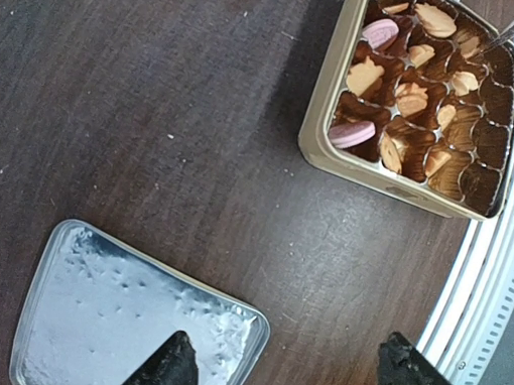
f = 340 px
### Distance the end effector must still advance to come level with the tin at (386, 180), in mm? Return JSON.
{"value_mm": 154}

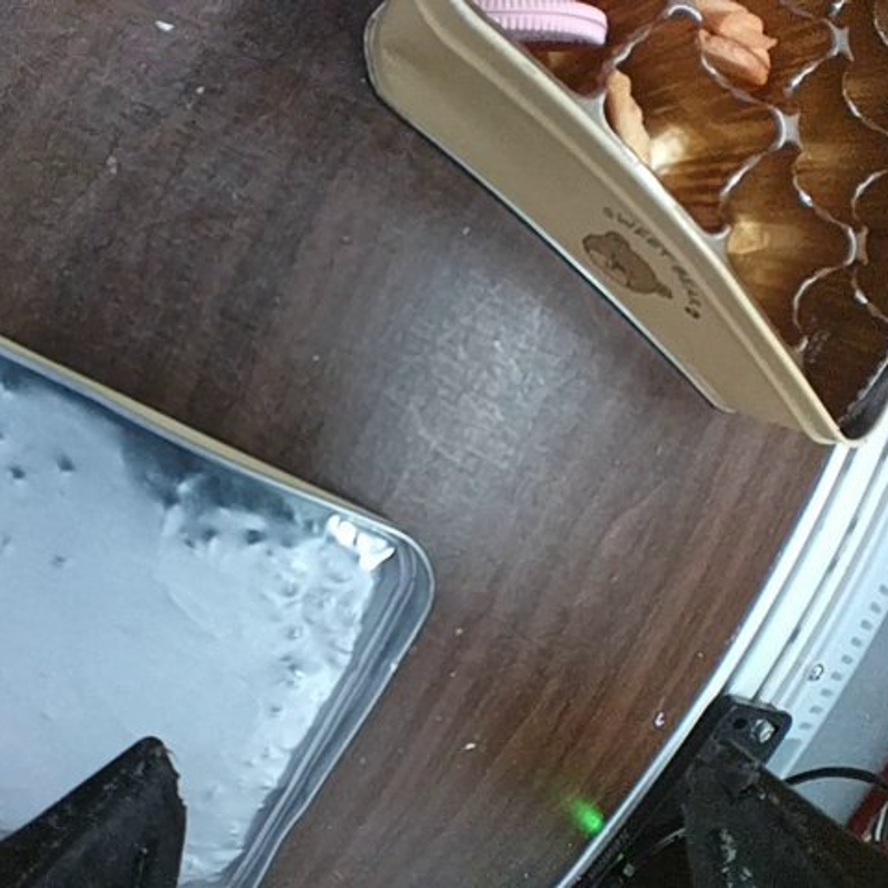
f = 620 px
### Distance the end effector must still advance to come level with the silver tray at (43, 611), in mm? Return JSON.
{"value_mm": 55}

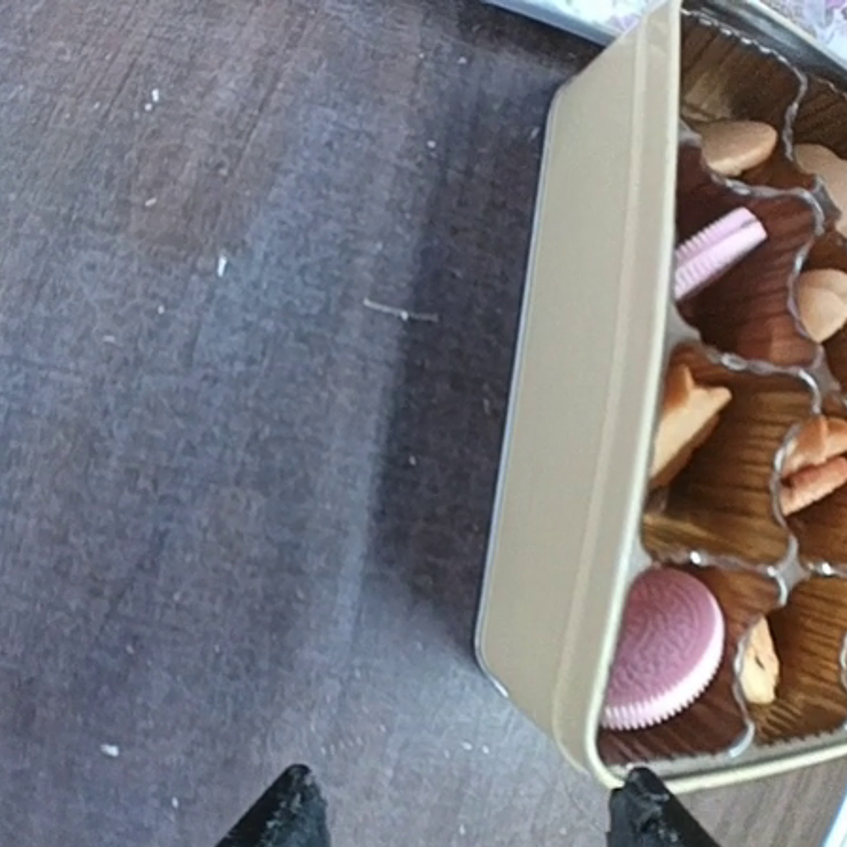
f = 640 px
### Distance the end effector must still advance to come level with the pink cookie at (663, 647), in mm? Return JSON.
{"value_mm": 42}

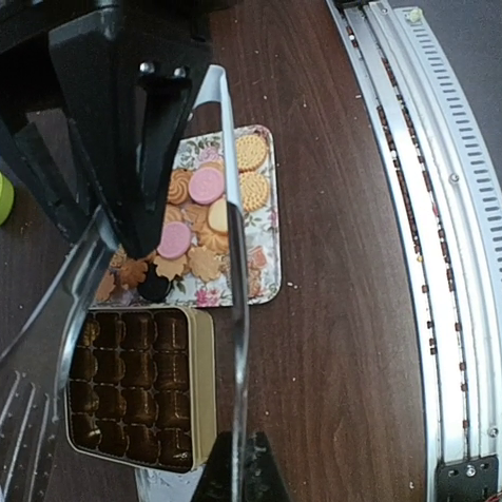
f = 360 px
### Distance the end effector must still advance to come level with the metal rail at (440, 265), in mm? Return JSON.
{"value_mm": 237}

